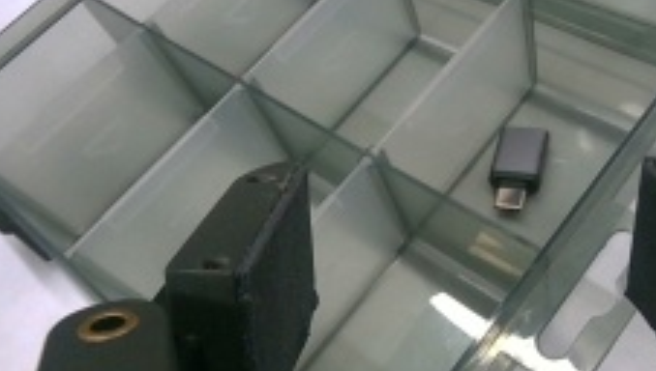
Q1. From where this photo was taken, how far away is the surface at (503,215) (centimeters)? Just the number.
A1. 17.4

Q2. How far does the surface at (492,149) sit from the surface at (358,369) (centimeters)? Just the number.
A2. 7.6

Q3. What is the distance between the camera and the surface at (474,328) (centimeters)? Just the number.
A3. 16.0

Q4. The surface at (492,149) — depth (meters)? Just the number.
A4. 0.187

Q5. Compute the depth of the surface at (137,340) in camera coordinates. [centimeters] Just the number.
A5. 7.1

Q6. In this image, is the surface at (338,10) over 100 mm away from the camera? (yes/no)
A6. Yes.

